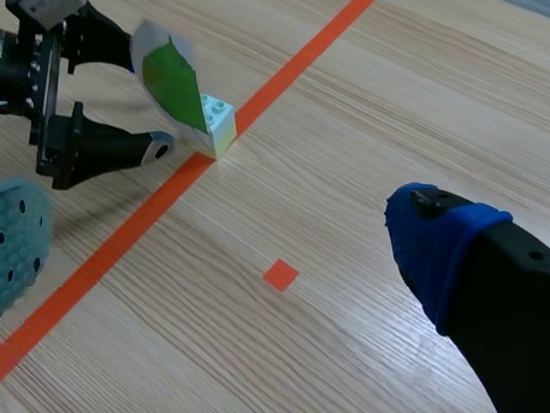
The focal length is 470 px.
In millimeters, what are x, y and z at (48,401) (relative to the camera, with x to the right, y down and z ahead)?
(-148, 127, 305)

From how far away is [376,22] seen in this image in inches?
19.08

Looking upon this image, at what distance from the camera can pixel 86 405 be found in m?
0.30

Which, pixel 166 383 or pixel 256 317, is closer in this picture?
pixel 166 383

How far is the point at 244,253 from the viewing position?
1.170ft

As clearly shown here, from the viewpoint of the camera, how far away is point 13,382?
0.31m

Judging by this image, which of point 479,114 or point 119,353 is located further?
point 479,114

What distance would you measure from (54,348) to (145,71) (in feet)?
0.66

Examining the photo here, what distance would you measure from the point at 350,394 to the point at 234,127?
225 mm

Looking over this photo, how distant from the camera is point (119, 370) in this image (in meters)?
0.32

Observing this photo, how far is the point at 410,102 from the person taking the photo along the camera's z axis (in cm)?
42.8

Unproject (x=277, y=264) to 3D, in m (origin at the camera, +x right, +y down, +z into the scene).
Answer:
(0.002, 0.043, 0.352)

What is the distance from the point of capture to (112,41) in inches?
14.02

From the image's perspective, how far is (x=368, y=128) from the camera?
41.5 centimetres

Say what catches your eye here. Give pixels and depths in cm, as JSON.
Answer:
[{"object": "card", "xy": [172, 81], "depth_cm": 32.1}]

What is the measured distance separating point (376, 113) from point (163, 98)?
19.2 cm

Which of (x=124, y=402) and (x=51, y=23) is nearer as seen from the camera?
(x=51, y=23)

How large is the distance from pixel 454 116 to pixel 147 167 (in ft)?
0.90
